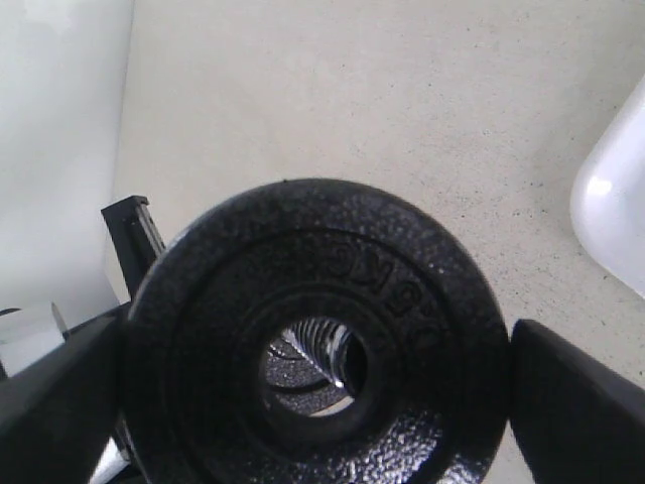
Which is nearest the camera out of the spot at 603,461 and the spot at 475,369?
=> The spot at 603,461 is nearer.
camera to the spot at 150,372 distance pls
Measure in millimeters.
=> About 93mm.
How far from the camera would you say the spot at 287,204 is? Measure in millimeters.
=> About 93mm.
